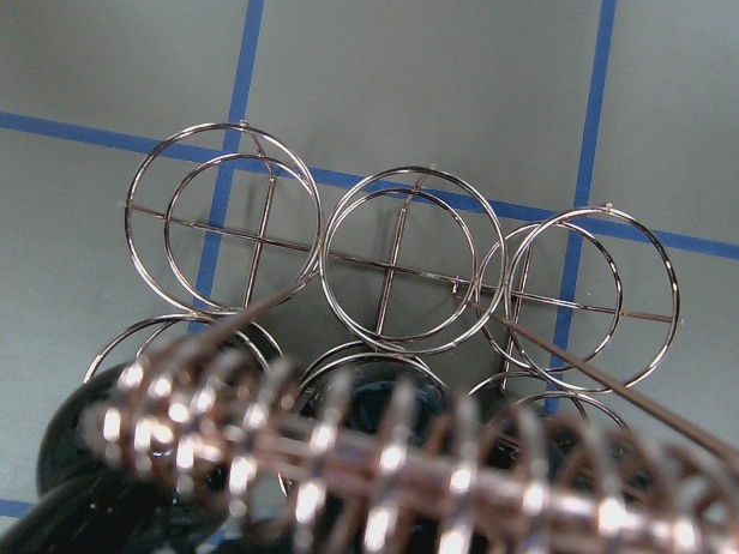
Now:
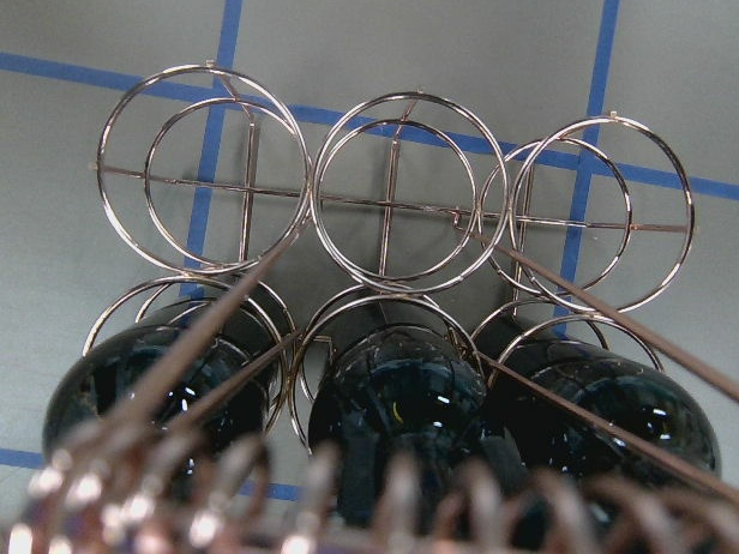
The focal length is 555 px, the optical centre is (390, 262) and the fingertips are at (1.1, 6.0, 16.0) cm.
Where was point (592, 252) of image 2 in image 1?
[583, 328]
